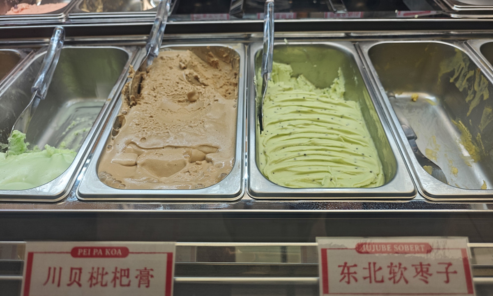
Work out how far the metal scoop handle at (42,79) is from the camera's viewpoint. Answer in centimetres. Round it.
around 43 centimetres
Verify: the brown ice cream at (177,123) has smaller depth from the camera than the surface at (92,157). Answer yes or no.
no
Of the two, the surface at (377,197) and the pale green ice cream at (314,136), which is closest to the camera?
the surface at (377,197)
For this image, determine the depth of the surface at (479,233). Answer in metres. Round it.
around 0.29 metres
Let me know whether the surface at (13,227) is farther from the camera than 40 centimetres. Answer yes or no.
no
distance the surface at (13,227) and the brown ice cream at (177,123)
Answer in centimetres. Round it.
around 18 centimetres
